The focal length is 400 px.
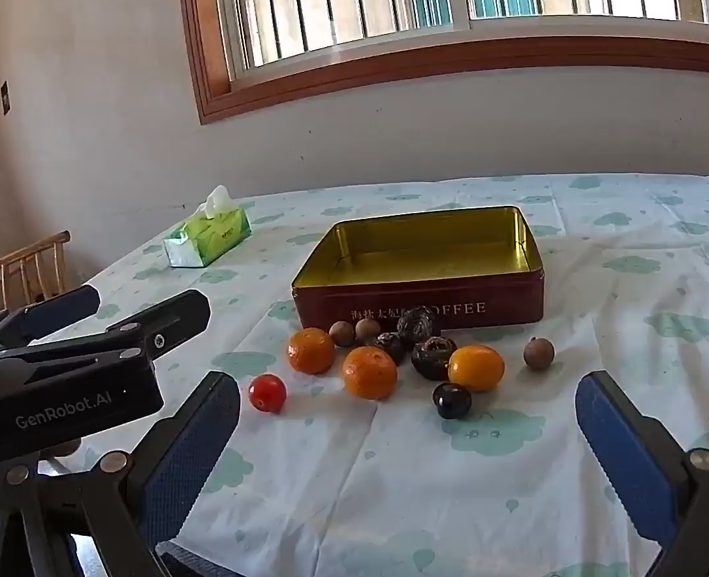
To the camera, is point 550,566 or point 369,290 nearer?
point 550,566

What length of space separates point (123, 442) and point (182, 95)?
1110mm

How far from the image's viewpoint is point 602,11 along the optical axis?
0.700 meters

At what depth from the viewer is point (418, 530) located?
7.73 inches

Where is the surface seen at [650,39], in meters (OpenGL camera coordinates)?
(0.594, 0.510, -0.536)

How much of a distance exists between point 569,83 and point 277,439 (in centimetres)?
83.4

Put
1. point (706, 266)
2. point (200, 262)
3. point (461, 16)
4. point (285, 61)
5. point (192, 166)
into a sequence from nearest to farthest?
point (706, 266), point (200, 262), point (461, 16), point (285, 61), point (192, 166)

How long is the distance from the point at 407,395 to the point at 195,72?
1126 mm

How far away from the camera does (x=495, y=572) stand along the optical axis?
0.528 ft

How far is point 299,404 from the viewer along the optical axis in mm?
312

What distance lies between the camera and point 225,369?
1.223 feet

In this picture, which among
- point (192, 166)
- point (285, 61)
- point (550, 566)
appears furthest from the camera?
point (192, 166)

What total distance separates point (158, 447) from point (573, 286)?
0.393m

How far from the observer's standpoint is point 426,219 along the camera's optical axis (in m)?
0.496

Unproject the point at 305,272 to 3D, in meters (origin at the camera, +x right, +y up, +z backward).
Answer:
(-0.052, 0.016, -0.421)

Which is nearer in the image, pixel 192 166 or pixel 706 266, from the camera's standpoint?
pixel 706 266

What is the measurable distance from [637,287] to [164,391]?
0.483 metres

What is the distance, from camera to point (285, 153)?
1.029 meters

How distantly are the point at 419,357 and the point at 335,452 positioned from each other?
9.8cm

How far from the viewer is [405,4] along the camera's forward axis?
904mm

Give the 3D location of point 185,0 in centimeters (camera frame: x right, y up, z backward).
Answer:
(-54.1, 82.5, -89.0)

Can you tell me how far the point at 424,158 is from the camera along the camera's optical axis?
88.9cm

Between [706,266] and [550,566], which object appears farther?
[706,266]
